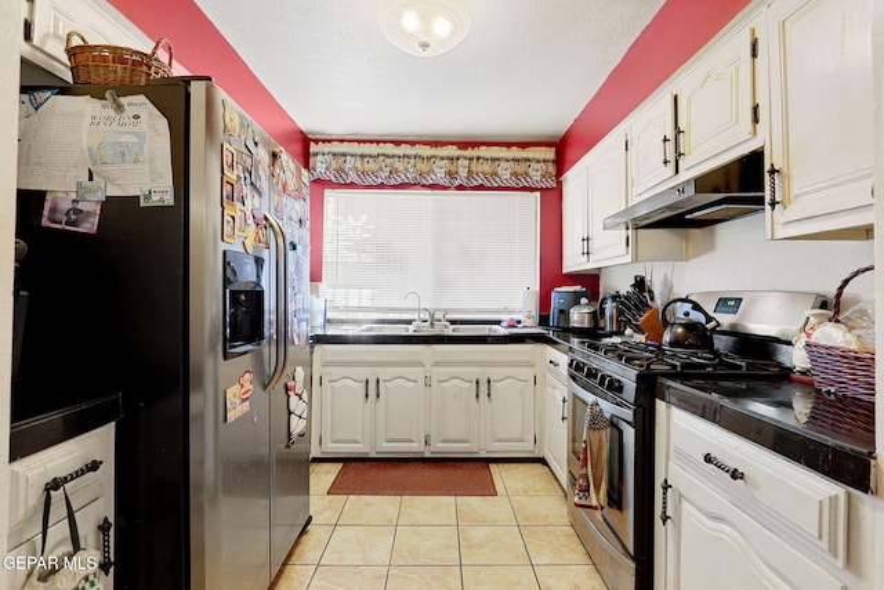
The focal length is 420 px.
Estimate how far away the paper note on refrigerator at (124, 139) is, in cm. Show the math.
Edge pixels: (129, 95), (129, 195)
Physical size ≈ 26.8 cm
Apparent size = 195 - 95 = 100 px
Depth = focal length · physical size / apparent size = 420 · 26.8 / 100 = 112.6 cm
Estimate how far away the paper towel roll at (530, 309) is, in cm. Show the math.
Edge pixels: (530, 287), (529, 326)
Physical size ≈ 32.3 cm
Apparent size = √((530 - 529)² + (326 - 287)²) = 39 px
Depth = focal length · physical size / apparent size = 420 · 32.3 / 39 = 347.8 cm
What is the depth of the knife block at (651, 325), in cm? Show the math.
Edge pixels: (650, 307), (659, 343)
Physical size ≈ 19.1 cm
Apparent size = √((659 - 650)² + (343 - 307)²) = 37 px
Depth = focal length · physical size / apparent size = 420 · 19.1 / 37 = 216.8 cm
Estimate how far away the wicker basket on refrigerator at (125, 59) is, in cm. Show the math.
Edge pixels: (66, 55), (173, 63)
Physical size ≈ 29.9 cm
Apparent size = √((173 - 66)² + (63 - 55)²) = 107 px
Depth = focal length · physical size / apparent size = 420 · 29.9 / 107 = 117.4 cm
